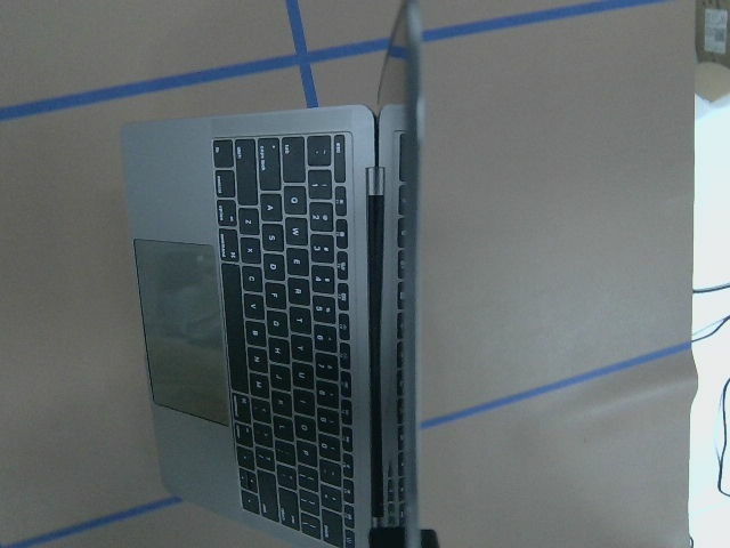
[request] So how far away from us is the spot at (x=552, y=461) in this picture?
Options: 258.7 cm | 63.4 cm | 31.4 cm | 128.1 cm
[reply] 63.4 cm
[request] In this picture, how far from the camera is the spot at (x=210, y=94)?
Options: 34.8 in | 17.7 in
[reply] 17.7 in
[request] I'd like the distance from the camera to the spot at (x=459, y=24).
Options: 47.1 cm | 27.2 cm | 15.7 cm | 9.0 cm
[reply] 47.1 cm
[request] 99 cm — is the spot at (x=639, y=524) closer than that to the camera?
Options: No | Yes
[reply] Yes
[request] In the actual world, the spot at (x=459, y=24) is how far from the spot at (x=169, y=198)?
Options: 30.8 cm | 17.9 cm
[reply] 30.8 cm
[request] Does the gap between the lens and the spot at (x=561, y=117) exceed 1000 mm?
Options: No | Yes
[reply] No
